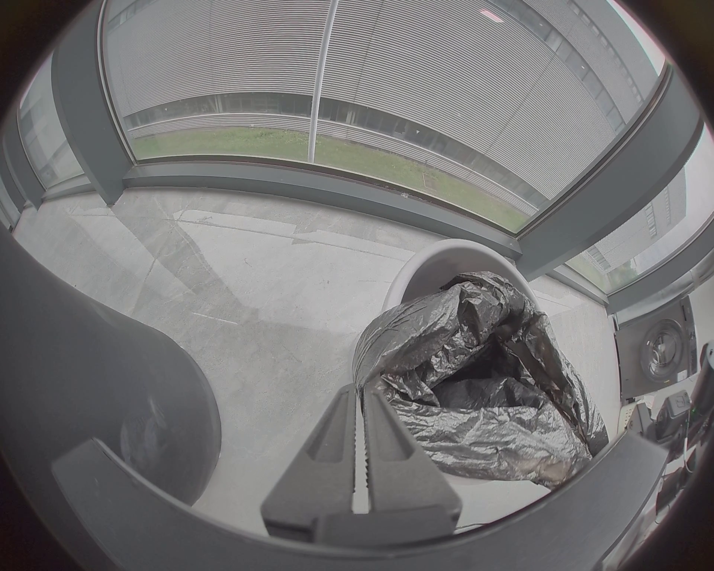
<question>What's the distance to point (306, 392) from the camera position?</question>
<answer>296 mm</answer>
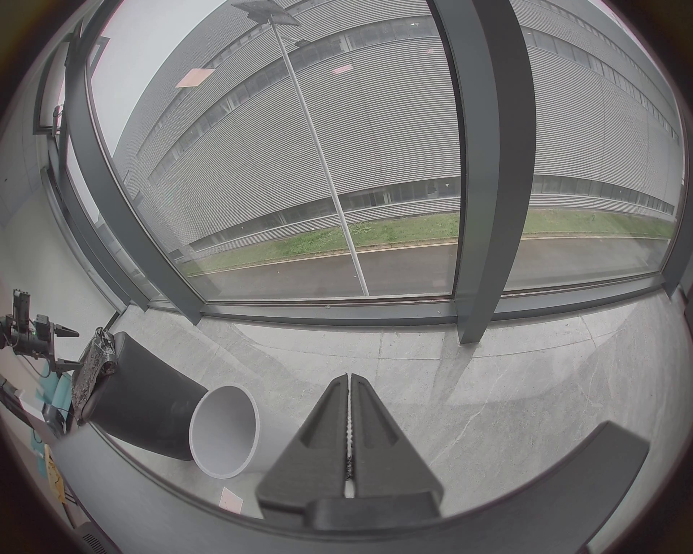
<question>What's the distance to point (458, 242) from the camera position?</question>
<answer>451 mm</answer>
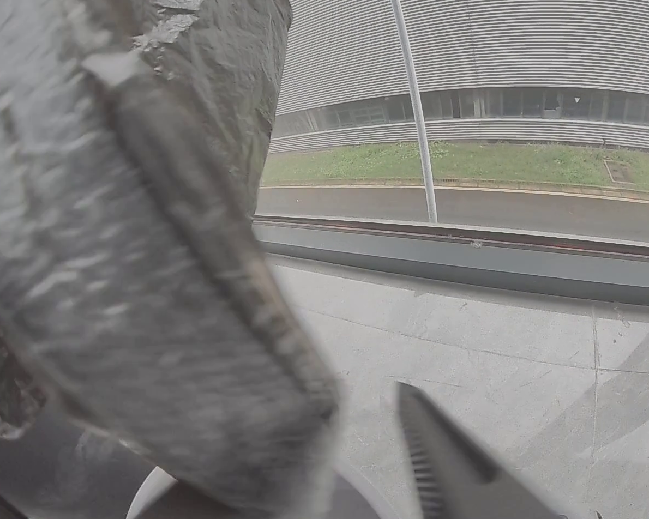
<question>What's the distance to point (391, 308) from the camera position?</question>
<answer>496 mm</answer>
